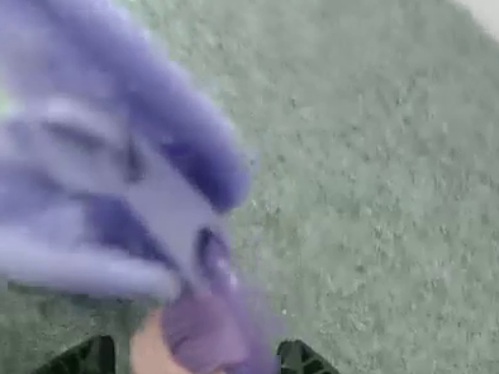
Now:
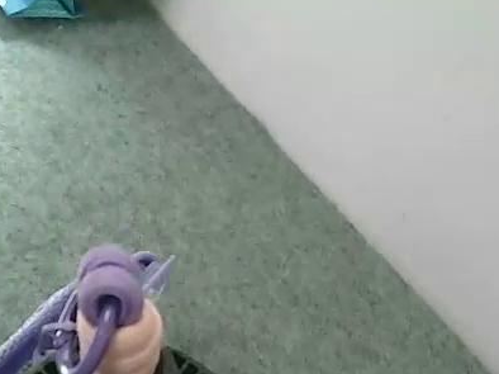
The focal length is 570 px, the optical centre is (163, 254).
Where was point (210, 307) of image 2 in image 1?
[306, 160]
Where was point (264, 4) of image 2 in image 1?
out of view
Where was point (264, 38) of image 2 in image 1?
out of view
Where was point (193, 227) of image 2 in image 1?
[273, 50]
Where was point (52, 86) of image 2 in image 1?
out of view
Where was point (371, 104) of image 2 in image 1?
out of view
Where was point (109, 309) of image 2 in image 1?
moved
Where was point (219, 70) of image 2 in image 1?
out of view
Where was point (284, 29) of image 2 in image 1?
out of view
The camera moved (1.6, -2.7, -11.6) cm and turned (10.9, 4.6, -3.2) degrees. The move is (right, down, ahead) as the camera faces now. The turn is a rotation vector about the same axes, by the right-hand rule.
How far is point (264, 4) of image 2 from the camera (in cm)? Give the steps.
Same point in image 1: out of view, so can't triangulate
Depth ~ 50.2 cm
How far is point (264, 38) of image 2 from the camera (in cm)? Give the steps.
Same point in image 1: out of view, so can't triangulate
Depth ~ 51.6 cm
